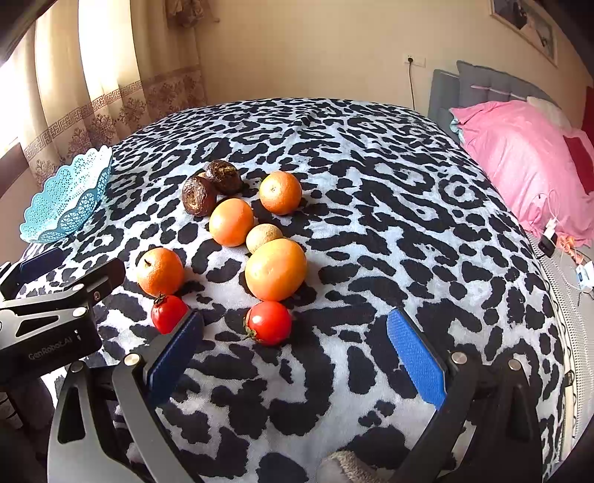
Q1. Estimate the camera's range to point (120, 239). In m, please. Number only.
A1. 0.200

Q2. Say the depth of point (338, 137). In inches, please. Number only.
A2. 11.9

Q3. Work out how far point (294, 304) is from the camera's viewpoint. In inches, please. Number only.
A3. 6.0

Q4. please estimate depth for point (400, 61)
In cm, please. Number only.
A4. 105.9

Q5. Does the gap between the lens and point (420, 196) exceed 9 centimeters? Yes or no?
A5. Yes

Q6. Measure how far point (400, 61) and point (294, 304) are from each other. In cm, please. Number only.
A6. 174.4

